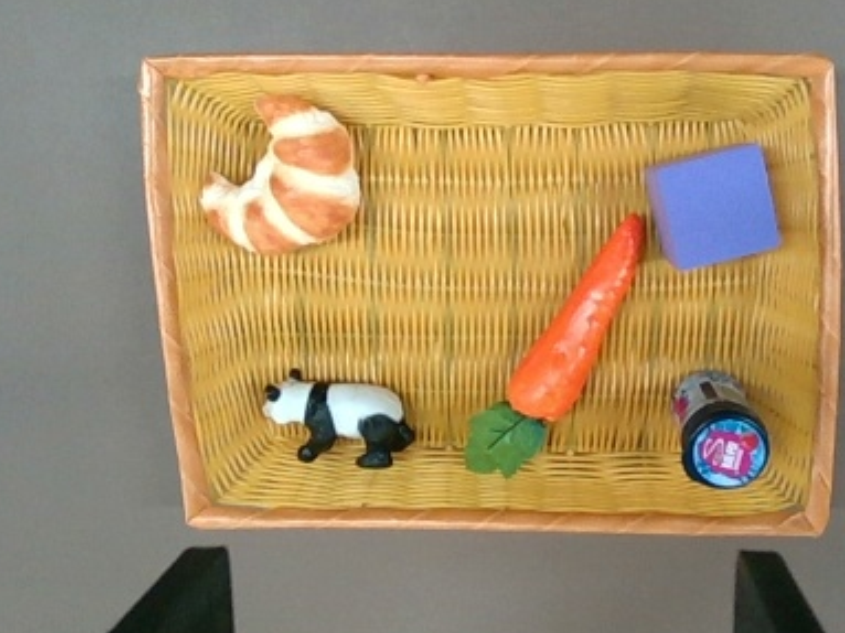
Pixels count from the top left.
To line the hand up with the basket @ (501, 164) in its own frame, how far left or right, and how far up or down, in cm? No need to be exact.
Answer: You'd move 1 centimeter left and 10 centimeters up.
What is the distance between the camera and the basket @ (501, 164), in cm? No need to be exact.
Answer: I'd say 55 centimeters.
